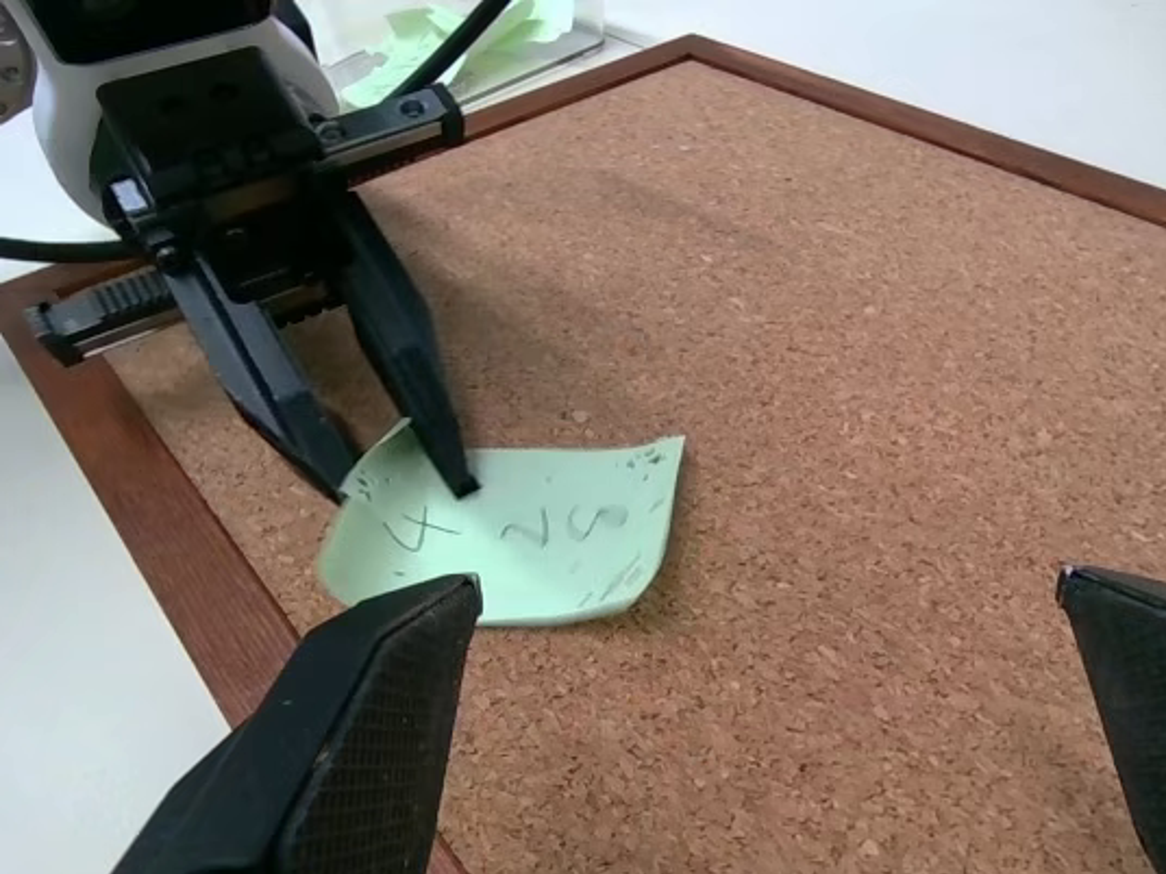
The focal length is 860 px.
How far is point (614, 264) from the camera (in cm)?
25.0
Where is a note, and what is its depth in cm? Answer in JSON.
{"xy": [562, 531], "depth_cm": 17.8}
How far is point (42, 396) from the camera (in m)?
0.23
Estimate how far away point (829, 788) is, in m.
0.14
